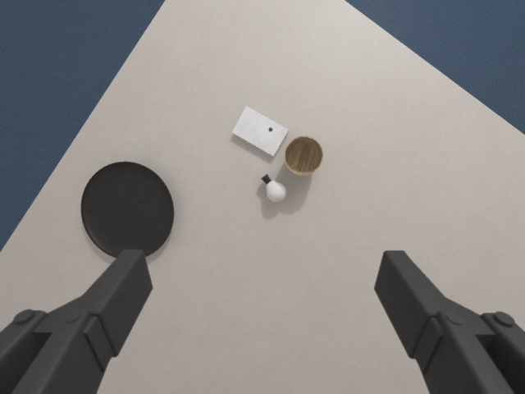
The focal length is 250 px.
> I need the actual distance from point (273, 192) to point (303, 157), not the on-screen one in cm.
7.3 cm
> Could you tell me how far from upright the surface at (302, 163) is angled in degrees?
90 deg
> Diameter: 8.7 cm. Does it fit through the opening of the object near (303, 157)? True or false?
false
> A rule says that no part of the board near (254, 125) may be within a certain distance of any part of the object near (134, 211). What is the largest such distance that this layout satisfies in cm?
13.6 cm
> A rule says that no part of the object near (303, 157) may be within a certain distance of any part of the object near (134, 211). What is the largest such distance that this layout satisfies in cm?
19.2 cm
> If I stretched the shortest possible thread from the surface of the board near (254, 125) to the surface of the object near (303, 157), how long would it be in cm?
1.6 cm
